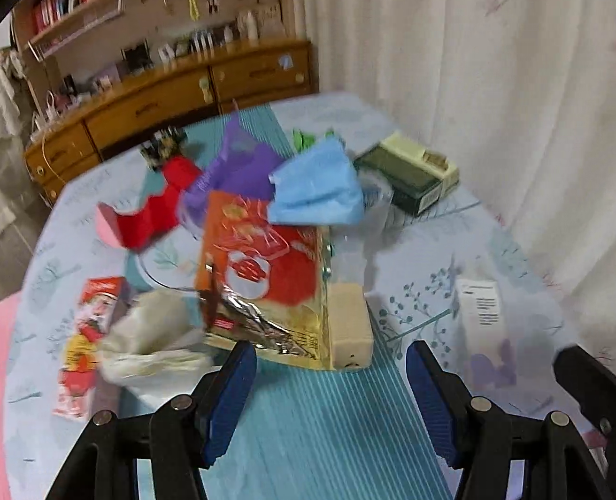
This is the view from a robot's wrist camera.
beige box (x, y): [350, 327]
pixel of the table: [428, 257]
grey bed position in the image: Not found
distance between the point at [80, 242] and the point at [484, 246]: 20.0 inches
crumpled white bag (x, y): [155, 336]
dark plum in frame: N
